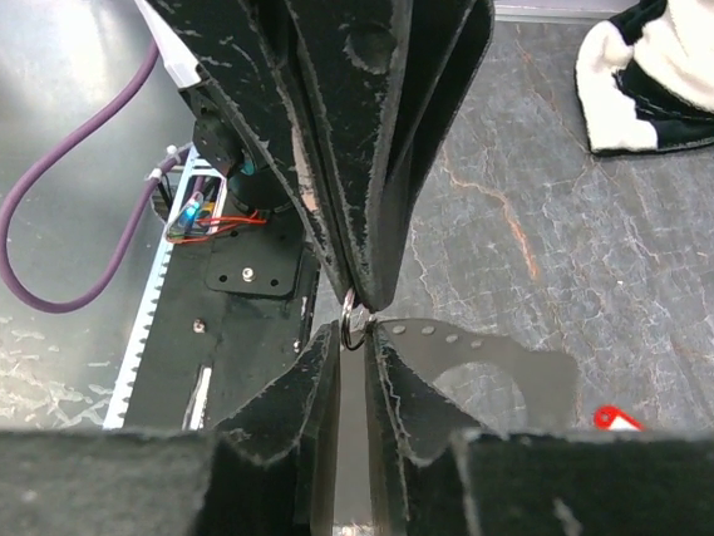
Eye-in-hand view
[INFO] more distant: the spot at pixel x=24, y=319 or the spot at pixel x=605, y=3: spot at pixel x=605, y=3
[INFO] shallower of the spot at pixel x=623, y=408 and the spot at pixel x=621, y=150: spot at pixel x=623, y=408
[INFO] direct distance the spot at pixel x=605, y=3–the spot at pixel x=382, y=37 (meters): 0.585
